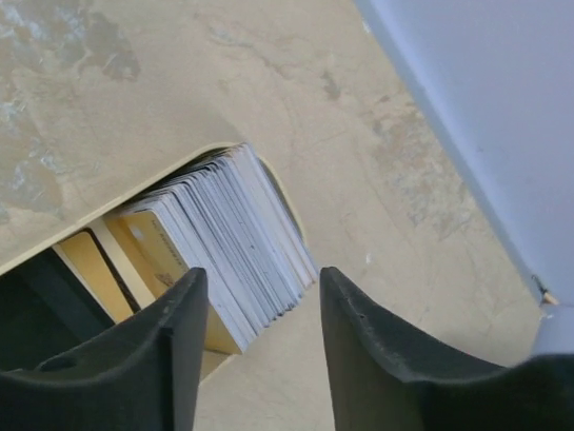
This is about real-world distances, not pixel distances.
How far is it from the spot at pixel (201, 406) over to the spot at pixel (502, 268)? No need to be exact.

37 cm

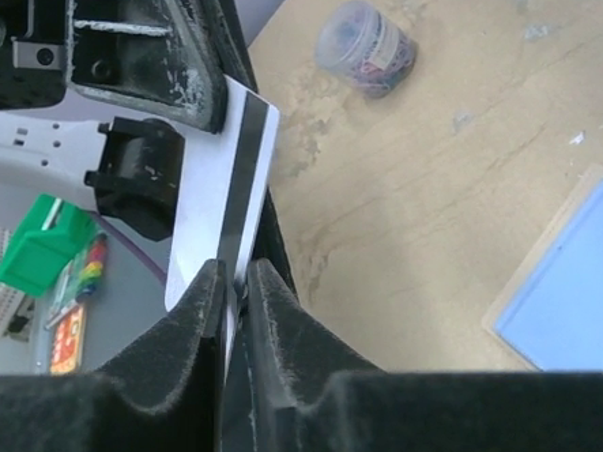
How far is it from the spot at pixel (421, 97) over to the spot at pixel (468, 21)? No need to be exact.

6 cm

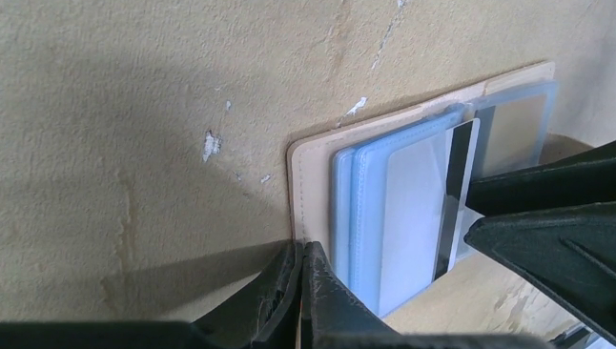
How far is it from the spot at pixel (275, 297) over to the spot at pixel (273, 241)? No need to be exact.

5 cm

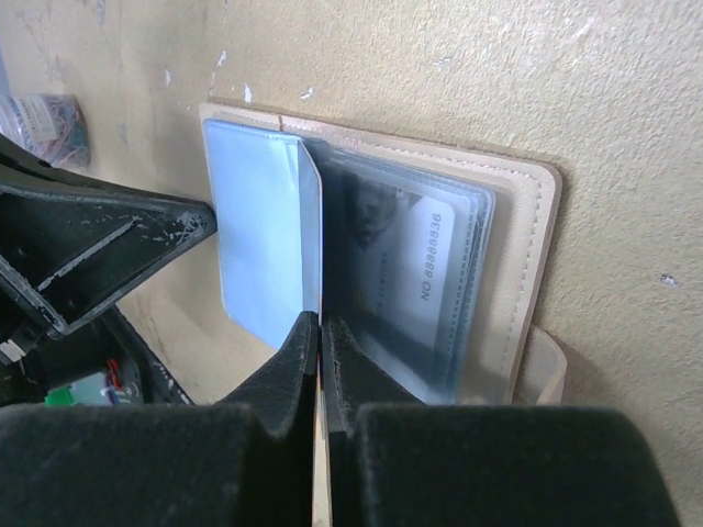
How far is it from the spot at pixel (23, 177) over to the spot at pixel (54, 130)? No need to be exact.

18 cm

